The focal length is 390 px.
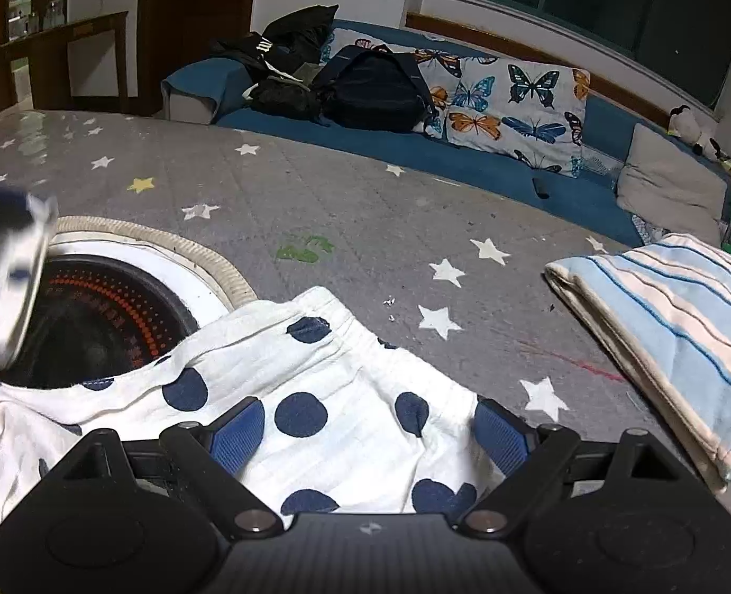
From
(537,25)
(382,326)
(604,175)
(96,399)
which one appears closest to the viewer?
(96,399)

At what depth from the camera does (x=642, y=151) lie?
1.319 m

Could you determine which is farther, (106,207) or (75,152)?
(75,152)

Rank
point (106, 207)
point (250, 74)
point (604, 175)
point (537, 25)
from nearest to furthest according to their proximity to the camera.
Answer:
point (106, 207) → point (250, 74) → point (604, 175) → point (537, 25)

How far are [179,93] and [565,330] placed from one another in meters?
1.340

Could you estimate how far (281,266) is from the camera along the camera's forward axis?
0.218 m

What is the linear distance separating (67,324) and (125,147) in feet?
0.769

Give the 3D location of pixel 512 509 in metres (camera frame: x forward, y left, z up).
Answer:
(0.059, -0.026, -0.038)

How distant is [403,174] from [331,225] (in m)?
0.113

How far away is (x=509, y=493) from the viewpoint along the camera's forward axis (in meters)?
0.064

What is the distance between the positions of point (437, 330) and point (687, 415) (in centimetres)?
15.5

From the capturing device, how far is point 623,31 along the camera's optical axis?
5.296 feet

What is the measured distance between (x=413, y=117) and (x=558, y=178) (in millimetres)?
615

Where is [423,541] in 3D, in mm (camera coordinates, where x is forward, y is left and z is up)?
(52, -9, -38)

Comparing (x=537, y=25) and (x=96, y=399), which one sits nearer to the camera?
(x=96, y=399)

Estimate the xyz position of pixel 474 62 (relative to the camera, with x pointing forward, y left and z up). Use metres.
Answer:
(1.352, -0.441, 0.965)

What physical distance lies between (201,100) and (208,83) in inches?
2.58

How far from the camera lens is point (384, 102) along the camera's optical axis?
1.239 m

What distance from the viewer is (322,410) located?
0.130 meters

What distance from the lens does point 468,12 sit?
1.753m

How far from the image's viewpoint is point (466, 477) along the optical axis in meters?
0.120

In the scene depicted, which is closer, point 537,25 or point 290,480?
point 290,480

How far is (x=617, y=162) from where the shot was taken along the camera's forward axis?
1.423 m
